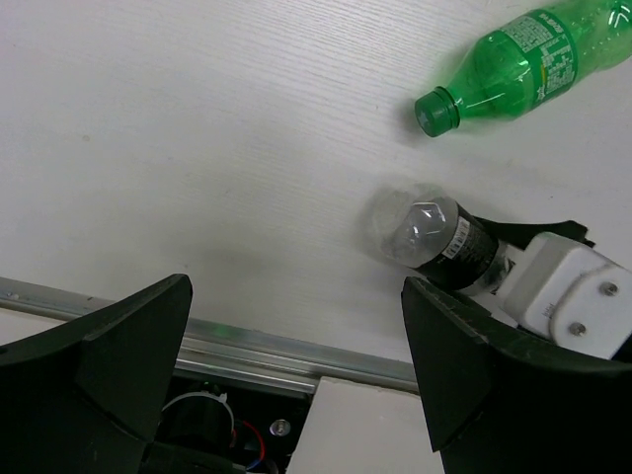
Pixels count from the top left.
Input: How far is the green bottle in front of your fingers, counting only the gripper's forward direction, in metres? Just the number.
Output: 0.159
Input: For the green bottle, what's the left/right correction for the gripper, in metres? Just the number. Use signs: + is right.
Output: +0.144
